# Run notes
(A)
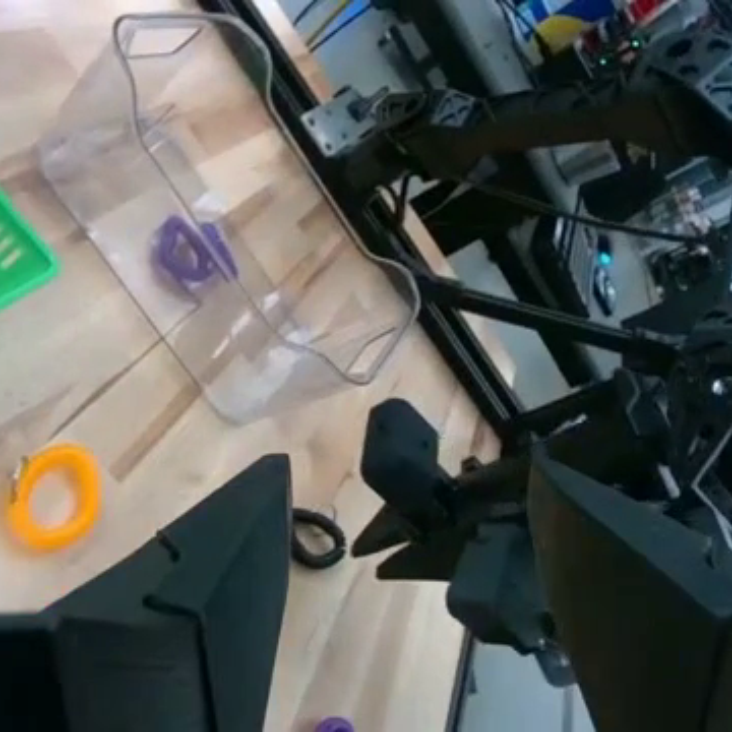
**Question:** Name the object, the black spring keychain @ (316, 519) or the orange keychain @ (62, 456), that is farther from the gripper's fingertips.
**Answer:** black spring keychain

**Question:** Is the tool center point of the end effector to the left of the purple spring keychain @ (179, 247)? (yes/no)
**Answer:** no

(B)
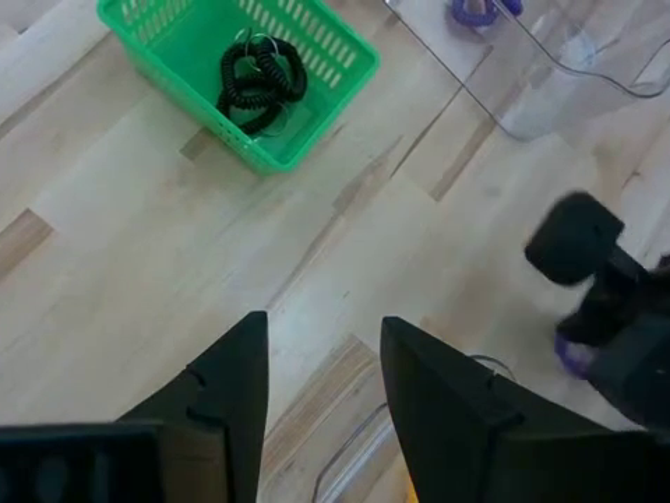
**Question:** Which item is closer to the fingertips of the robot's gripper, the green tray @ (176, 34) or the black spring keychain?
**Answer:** black spring keychain

